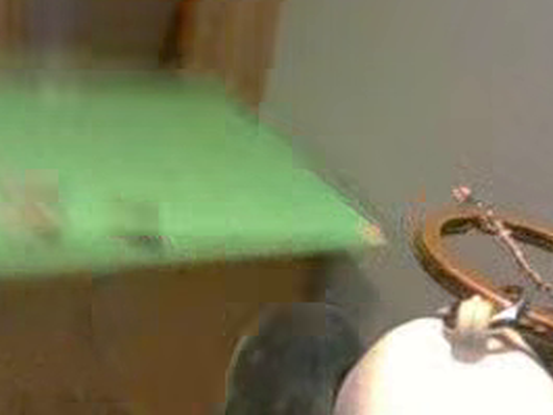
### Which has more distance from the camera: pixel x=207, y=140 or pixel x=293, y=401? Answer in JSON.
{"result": "pixel x=207, y=140"}

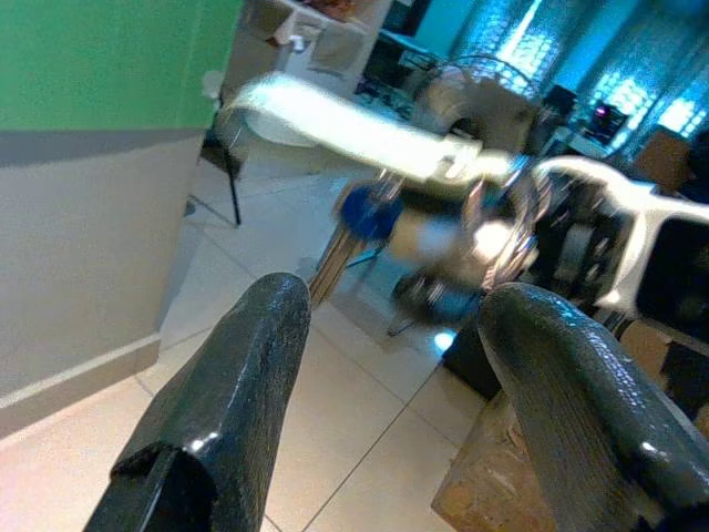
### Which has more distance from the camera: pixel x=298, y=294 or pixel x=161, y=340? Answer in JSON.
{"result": "pixel x=161, y=340"}

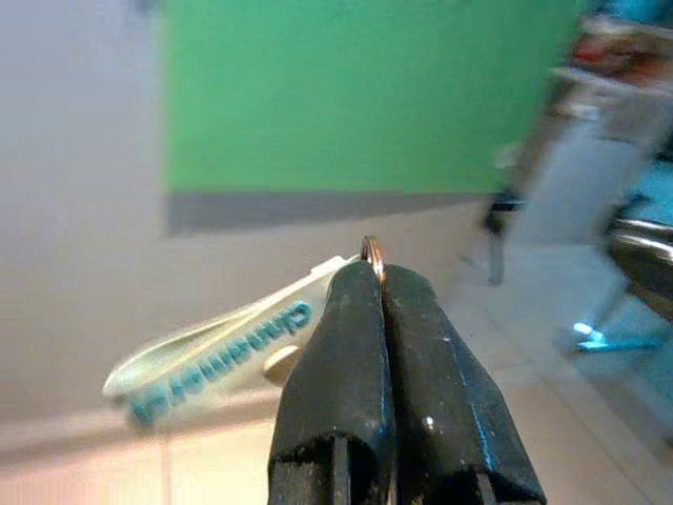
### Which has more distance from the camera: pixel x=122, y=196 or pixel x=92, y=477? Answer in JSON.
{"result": "pixel x=92, y=477"}

